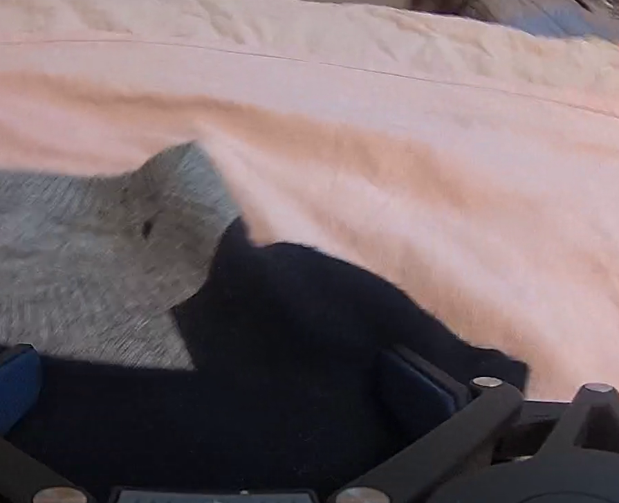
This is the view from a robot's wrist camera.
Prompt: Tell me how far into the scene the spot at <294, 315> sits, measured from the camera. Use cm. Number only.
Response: 15.1

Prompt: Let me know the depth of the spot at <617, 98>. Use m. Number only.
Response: 0.324

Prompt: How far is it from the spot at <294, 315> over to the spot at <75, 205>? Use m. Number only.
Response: 0.106

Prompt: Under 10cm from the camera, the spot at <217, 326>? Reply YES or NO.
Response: NO

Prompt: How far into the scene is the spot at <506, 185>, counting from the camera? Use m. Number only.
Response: 0.224

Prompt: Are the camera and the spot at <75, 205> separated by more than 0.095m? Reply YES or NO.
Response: YES

